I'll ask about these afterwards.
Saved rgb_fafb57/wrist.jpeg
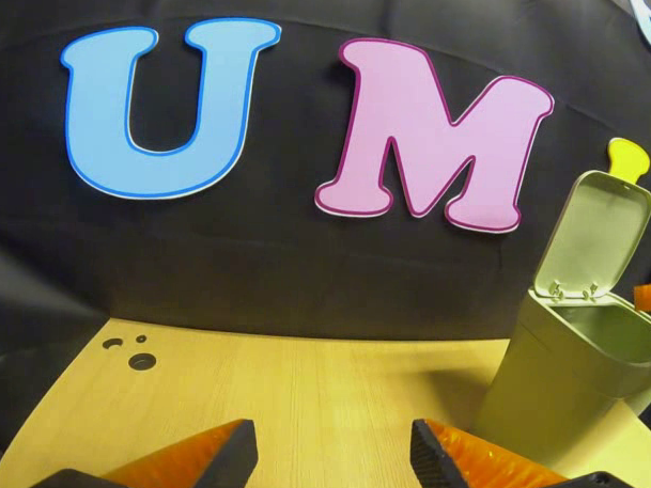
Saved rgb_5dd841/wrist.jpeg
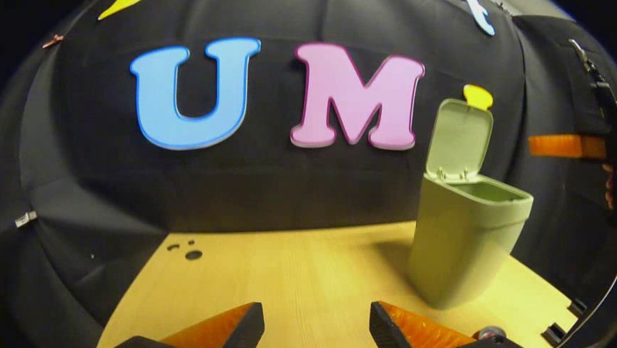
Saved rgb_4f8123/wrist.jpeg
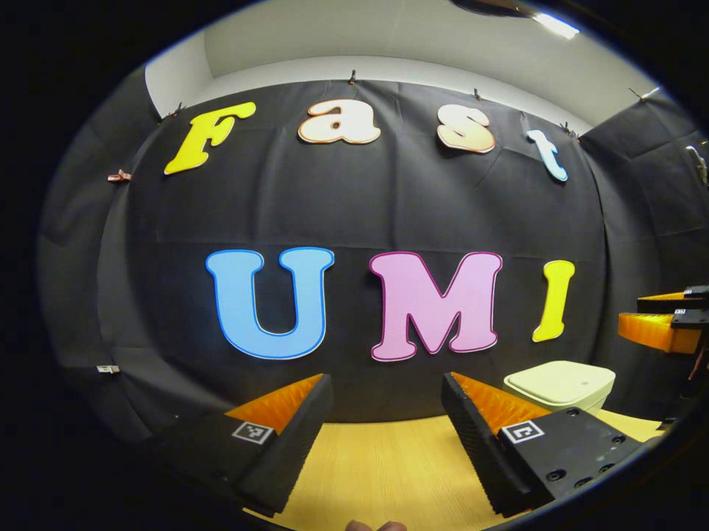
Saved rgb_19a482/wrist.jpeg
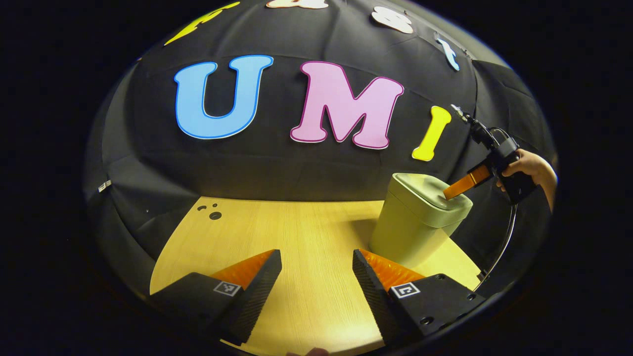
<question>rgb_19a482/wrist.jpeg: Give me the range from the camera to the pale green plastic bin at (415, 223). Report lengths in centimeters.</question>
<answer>Around 29.0cm</answer>
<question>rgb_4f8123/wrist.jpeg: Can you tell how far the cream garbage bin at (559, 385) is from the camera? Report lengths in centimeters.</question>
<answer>Around 25.4cm</answer>
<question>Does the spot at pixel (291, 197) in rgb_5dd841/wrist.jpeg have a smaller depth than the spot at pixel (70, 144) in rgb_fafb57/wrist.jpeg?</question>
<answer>No</answer>
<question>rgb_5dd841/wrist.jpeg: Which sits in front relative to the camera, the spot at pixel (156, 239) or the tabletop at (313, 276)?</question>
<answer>The tabletop at (313, 276)</answer>
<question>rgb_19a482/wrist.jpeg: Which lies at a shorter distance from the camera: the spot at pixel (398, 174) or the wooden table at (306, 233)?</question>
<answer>The spot at pixel (398, 174)</answer>
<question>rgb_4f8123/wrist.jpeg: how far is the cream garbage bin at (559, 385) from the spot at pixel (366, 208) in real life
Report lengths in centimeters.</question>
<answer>Around 62.0cm</answer>
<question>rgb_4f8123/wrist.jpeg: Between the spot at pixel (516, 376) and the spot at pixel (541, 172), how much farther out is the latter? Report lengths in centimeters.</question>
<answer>Around 19.4cm</answer>
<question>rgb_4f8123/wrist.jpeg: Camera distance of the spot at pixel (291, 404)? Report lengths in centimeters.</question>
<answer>Around 9.9cm</answer>
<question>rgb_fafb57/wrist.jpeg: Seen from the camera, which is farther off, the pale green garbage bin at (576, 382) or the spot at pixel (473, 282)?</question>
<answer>The spot at pixel (473, 282)</answer>
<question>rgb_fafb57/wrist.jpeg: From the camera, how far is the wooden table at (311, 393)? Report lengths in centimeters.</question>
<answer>Around 50.6cm</answer>
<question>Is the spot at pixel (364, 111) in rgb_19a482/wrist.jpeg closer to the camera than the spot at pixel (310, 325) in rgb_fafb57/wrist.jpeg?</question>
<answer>Yes</answer>
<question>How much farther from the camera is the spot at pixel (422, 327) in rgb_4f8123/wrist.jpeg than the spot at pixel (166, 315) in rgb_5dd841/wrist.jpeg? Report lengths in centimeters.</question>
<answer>24.3cm</answer>
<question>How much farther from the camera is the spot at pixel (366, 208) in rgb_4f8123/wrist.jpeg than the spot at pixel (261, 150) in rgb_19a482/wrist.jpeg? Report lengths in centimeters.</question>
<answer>8.2cm</answer>
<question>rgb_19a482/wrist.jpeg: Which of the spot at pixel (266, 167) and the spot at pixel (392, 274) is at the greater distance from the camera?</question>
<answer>The spot at pixel (266, 167)</answer>
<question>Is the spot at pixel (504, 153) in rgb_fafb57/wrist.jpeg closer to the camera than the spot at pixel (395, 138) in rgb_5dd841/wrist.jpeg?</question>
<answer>Yes</answer>
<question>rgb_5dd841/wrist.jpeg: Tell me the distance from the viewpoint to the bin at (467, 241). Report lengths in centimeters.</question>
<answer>Around 30.7cm</answer>
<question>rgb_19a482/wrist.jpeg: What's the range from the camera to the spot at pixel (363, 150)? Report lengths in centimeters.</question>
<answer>Around 53.3cm</answer>
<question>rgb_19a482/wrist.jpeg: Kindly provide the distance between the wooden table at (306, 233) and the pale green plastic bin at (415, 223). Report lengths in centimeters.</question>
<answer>Around 34.7cm</answer>
